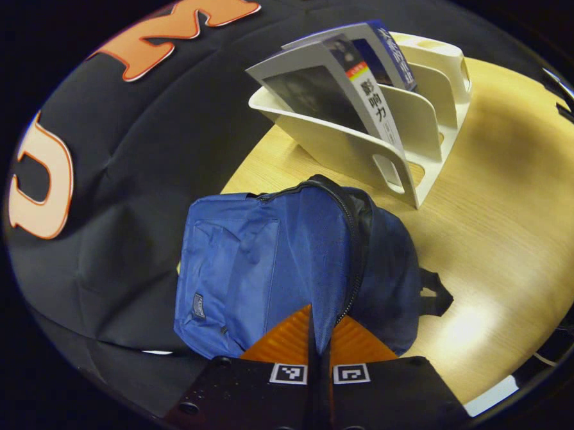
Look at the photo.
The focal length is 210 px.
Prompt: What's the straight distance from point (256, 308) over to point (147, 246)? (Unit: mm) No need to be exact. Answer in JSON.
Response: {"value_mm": 380}

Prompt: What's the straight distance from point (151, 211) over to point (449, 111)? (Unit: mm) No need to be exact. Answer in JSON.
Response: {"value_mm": 630}

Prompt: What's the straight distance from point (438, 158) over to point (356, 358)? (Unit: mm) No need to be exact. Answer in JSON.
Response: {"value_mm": 292}

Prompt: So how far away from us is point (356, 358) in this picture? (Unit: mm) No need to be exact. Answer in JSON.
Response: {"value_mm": 68}

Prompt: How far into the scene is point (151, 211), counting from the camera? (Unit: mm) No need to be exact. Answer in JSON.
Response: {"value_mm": 424}

